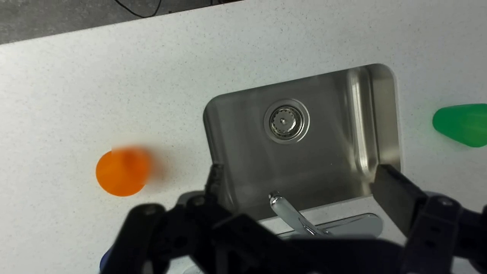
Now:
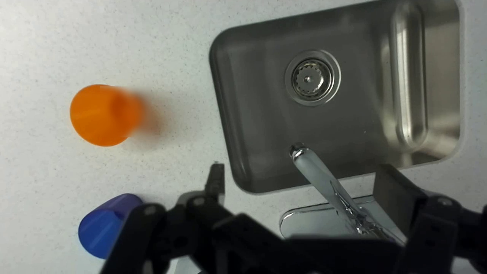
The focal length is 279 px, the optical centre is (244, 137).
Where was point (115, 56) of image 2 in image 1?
[127, 119]
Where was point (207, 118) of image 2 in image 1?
[202, 165]
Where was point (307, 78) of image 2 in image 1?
[282, 120]
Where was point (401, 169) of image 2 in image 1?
[357, 199]
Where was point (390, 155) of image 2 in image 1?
[353, 183]
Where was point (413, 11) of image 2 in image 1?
[363, 71]
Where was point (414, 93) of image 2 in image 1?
[368, 133]
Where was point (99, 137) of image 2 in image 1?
[117, 188]
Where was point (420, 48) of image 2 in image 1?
[371, 97]
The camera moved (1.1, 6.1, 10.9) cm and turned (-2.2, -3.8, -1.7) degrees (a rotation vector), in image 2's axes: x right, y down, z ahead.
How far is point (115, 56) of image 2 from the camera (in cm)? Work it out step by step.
Same point in image 1: (127, 119)
Lens distortion: small
Corrected for the turn = (127, 119) rotated by (2.2, 3.8, 1.7) degrees = (149, 106)
Disparity in y = 106 - 56 = 50 px
Pixels from centre = 106 - 137 = -31 px
Depth = (focal length × move down - pixels from centre × move ahead) / disparity = (279 × 6.1 - (-31) × 10.9) / 50 = (1701.9 - (-337.9)) / 50 = 2039.8 / 50 = 40.8 cm
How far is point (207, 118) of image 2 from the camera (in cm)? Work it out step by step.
Same point in image 1: (202, 165)
Lens distortion: small
Corrected for the turn = (202, 165) rotated by (2.2, 3.8, 1.7) degrees = (220, 153)
Disparity in y = 153 - 118 = 35 px
Pixels from centre = 153 - 137 = 16 px
Depth = (focal length × move down - pixels from centre × move ahead) / disparity = (279 × 6.1 - 16 × 10.9) / 35 = (1701.9 - 174.4) / 35 = 1527.5 / 35 = 43.6 cm
